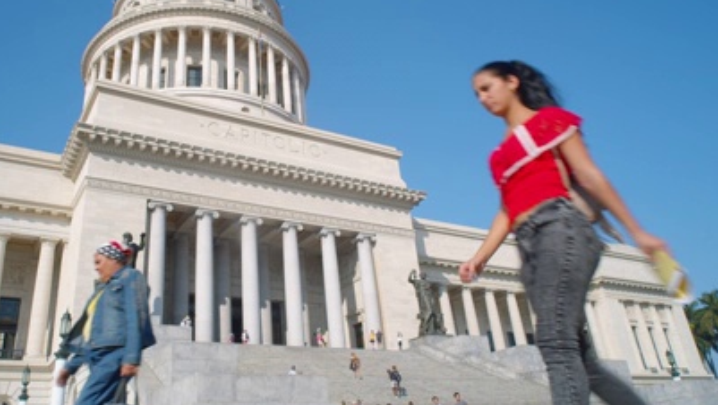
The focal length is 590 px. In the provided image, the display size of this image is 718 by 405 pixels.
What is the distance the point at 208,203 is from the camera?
27.0 metres

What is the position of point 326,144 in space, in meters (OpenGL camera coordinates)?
(-1.88, 3.31, -33.18)

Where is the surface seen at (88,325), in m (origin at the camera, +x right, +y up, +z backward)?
(-2.35, -1.06, -4.93)

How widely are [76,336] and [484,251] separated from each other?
3.75 metres

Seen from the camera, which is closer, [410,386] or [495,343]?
[410,386]

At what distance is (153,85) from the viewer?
40858 mm

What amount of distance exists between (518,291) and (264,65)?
2600 cm

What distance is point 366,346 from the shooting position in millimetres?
29131

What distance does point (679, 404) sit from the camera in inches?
819

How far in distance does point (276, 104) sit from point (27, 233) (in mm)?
22173

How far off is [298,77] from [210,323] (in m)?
29.0

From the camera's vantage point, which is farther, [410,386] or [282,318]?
[282,318]

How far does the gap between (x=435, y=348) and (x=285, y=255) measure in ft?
26.8

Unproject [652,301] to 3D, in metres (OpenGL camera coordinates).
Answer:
(22.04, -7.46, -47.66)

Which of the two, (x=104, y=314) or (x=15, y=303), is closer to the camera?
(x=104, y=314)

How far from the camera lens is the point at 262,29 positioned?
4531 cm

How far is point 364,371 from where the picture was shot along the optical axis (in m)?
22.0

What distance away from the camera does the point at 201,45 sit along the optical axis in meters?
44.2

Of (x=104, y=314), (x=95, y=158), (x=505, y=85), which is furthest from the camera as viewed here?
(x=95, y=158)

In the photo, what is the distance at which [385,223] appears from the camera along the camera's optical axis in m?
33.0

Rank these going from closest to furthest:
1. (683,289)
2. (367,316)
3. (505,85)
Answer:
(683,289) < (505,85) < (367,316)

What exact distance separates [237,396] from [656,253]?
9977mm

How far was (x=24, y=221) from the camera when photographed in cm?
2585
